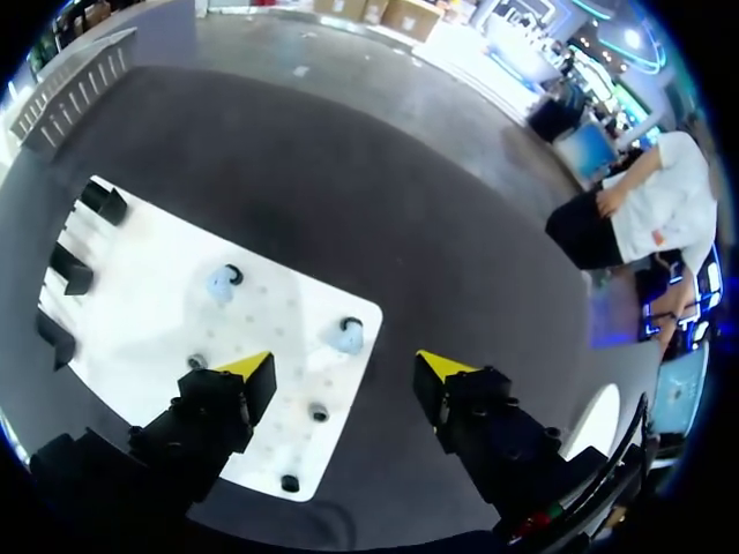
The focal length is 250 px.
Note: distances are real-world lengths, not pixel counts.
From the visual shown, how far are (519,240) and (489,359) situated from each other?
0.455 feet

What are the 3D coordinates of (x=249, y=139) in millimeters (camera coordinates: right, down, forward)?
(-90, -112, 175)

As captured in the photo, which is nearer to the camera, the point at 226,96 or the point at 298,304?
the point at 298,304

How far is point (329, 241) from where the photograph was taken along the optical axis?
17.1cm

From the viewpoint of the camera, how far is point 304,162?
182mm

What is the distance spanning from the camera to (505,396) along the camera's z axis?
0.218 feet

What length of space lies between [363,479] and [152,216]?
9.85 inches

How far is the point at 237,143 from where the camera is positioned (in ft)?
0.558

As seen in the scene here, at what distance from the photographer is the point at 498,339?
19.0 cm

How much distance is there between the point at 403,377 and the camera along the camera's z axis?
0.160 meters

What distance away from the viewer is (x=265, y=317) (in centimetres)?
14.1

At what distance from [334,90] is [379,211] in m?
1.475

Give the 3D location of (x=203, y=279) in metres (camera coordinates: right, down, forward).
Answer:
(-0.096, 0.007, 0.135)

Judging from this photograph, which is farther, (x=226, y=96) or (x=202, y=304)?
(x=226, y=96)

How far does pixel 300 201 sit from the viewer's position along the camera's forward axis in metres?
0.173

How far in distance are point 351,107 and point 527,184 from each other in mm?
1827

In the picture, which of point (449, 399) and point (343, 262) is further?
point (343, 262)

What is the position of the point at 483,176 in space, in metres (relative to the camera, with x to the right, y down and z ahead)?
(0.799, -0.581, 1.296)

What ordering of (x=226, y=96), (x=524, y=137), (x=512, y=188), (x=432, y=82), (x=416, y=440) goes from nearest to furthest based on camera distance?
(x=416, y=440), (x=226, y=96), (x=512, y=188), (x=432, y=82), (x=524, y=137)

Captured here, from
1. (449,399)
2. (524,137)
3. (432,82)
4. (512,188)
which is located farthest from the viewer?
(524,137)

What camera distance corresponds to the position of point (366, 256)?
17.6 centimetres

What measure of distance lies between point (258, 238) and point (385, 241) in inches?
3.64

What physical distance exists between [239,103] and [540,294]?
384 mm
